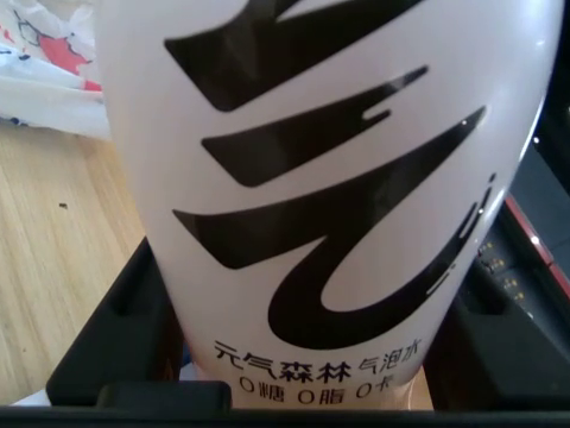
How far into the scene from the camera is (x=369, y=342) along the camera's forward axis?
0.071m

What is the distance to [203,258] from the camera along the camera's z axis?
0.064 metres

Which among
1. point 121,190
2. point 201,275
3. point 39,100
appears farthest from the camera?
point 121,190

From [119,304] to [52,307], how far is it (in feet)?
0.450

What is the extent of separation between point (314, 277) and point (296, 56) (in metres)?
0.033

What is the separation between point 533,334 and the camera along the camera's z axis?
7.6 cm

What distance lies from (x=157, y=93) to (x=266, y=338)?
0.045 meters

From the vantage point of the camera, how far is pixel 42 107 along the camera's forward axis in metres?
0.209

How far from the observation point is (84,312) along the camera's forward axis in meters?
0.203

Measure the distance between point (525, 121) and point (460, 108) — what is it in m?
0.015

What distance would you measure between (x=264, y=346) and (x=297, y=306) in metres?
0.012

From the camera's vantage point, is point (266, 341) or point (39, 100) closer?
point (266, 341)

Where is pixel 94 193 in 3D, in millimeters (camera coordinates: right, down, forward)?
(-138, -15, 271)

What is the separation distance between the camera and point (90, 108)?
0.229 m

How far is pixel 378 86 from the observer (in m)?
0.048

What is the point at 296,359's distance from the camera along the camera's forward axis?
0.072m

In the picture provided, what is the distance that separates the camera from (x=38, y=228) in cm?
20.4

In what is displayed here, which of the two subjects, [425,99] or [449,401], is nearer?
[425,99]

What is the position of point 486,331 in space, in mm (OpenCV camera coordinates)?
(39, 23, 77)

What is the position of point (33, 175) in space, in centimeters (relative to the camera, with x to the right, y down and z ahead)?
(-15.1, -2.3, 22.4)

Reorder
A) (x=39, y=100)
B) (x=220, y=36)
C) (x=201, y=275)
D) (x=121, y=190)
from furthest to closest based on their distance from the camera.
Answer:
(x=121, y=190)
(x=39, y=100)
(x=201, y=275)
(x=220, y=36)

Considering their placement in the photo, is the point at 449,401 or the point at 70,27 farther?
the point at 70,27

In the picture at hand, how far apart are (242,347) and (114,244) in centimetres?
21.6
